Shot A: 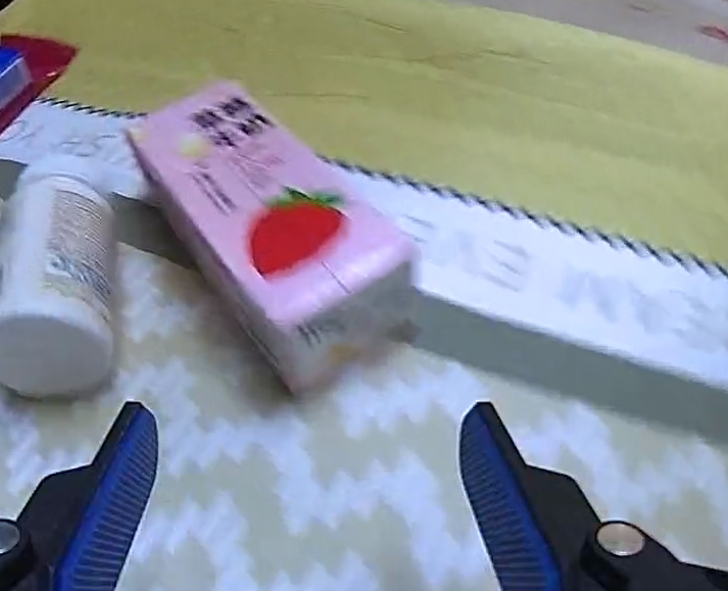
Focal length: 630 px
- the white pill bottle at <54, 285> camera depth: 18 cm
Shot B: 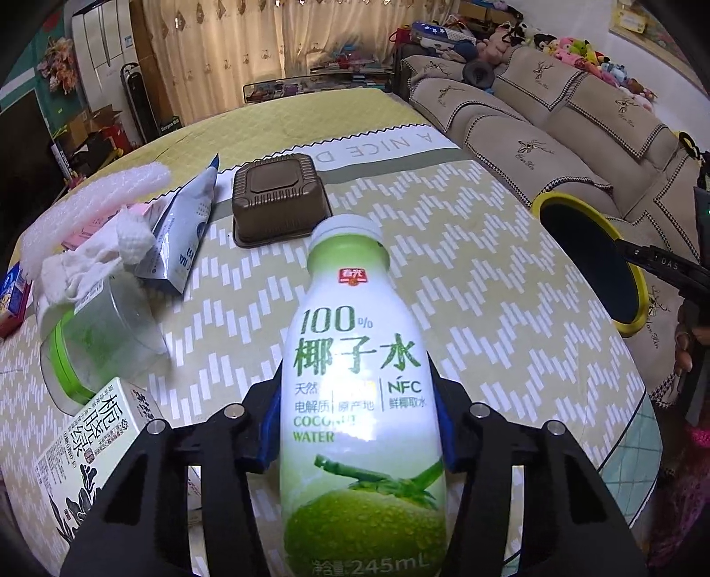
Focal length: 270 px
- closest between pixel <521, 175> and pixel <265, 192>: pixel <265, 192>
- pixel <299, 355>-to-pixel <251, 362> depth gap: 5 cm
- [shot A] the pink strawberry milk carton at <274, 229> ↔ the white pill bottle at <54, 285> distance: 7 cm
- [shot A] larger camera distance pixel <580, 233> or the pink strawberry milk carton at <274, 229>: pixel <580, 233>
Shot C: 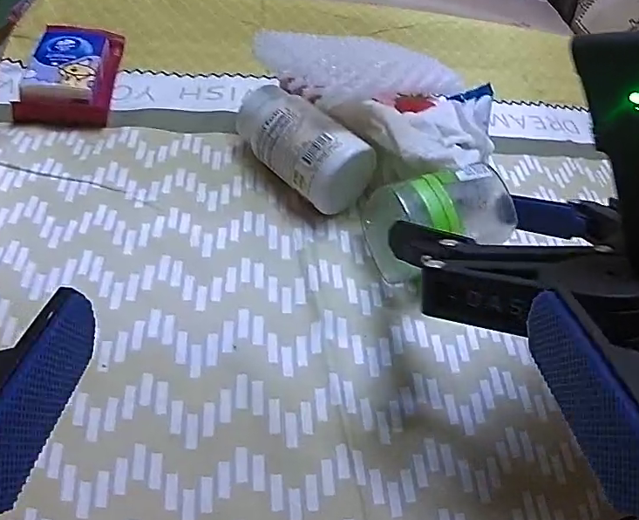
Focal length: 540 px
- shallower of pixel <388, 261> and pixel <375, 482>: pixel <375, 482>
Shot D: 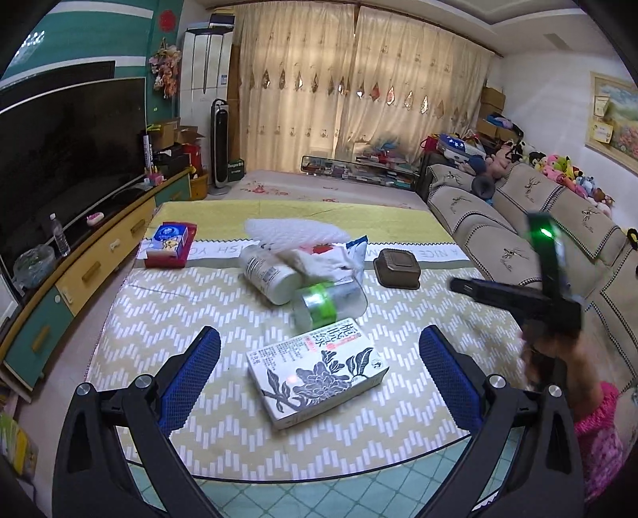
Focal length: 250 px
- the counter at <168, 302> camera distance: 27 cm
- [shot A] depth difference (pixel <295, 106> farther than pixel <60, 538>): 21 cm
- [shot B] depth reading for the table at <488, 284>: 16 cm
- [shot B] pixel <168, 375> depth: 12 cm
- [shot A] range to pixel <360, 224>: 19 cm
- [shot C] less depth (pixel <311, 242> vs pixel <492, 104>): pixel <311, 242>
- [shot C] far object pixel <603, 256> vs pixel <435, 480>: pixel <435, 480>
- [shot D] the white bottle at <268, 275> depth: 28 cm
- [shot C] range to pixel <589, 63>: 15 cm
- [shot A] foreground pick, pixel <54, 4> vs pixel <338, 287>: pixel <338, 287>
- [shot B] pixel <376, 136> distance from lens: 25 cm
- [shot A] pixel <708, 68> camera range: 26 cm
